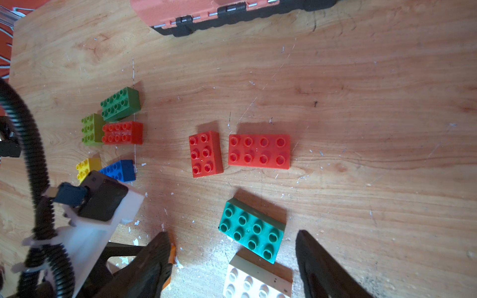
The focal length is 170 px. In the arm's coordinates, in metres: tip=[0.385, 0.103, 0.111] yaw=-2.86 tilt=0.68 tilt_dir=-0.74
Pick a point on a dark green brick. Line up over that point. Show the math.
Dark green brick: at (252, 231)
Where the gripper would land: (269, 204)
Offset right in the image: about -0.014 m
Offset up in the image: about -0.022 m
Image right, in the arm's axes = (cos(yaw), sin(yaw)) = (cos(-2.86), sin(-2.86)) = (-0.961, -0.278)
Image up, in the arm's axes = (-sin(yaw), cos(yaw)) = (0.278, -0.961)
Move = offset right * image right + offset up * image up = -0.014 * (-0.961, -0.278) + (-0.022) * (0.278, -0.961) = (0.007, 0.025) m
Goal = tip + move = (0.385, 0.103) + (0.007, 0.025) = (0.392, 0.128) m
Length of the move = sqrt(0.007^2 + 0.025^2) = 0.026 m
Lined up before the move (within 0.02 m)? 0.026 >= 0.02, so no
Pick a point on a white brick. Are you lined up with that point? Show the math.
White brick: at (255, 281)
Where the gripper would land: (269, 204)
Offset right in the image: about -0.011 m
Offset up in the image: about -0.067 m
Image right, in the arm's axes = (cos(yaw), sin(yaw)) = (cos(-2.86), sin(-2.86)) = (-0.961, -0.278)
Image up, in the arm's axes = (-sin(yaw), cos(yaw)) = (0.278, -0.961)
Move = offset right * image right + offset up * image up = -0.011 * (-0.961, -0.278) + (-0.067) * (0.278, -0.961) = (-0.008, 0.067) m
Goal = tip + move = (0.385, 0.103) + (-0.008, 0.067) = (0.377, 0.170) m
Length of the move = sqrt((-0.008)^2 + 0.067^2) = 0.067 m
Lined up (within 0.02 m)? 0.067 >= 0.02, so no
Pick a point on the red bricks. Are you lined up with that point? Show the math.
Red bricks: at (259, 151)
Where the gripper would land: (269, 204)
Offset right in the image: about -0.005 m
Offset up in the image: about 0.052 m
Image right, in the arm's axes = (cos(yaw), sin(yaw)) = (cos(-2.86), sin(-2.86)) = (-0.961, -0.278)
Image up, in the arm's axes = (-sin(yaw), cos(yaw)) = (0.278, -0.961)
Move = offset right * image right + offset up * image up = -0.005 * (-0.961, -0.278) + 0.052 * (0.278, -0.961) = (0.019, -0.049) m
Goal = tip + move = (0.385, 0.103) + (0.019, -0.049) = (0.404, 0.054) m
Length of the move = sqrt(0.019^2 + (-0.049)^2) = 0.053 m
Lined up (within 0.02 m)? 0.053 >= 0.02, so no
